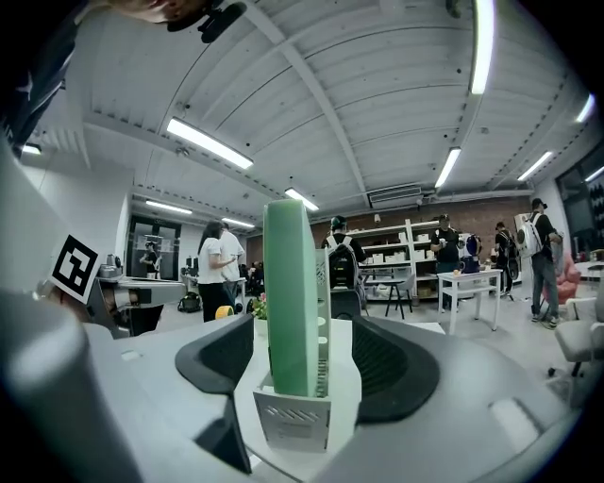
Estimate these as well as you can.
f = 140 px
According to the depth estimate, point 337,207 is 4.13 m from the camera.
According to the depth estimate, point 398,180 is 2.70 m from the camera.
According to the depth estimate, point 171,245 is 3.94 m from the camera.
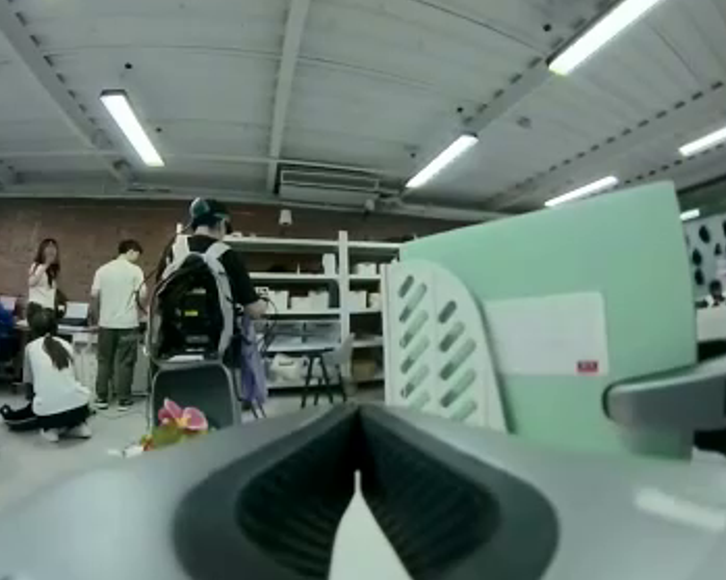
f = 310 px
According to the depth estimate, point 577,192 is 4.10 m from the camera.
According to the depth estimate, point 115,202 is 3.32 m from the camera.
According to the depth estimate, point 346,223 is 4.17 m from the camera.
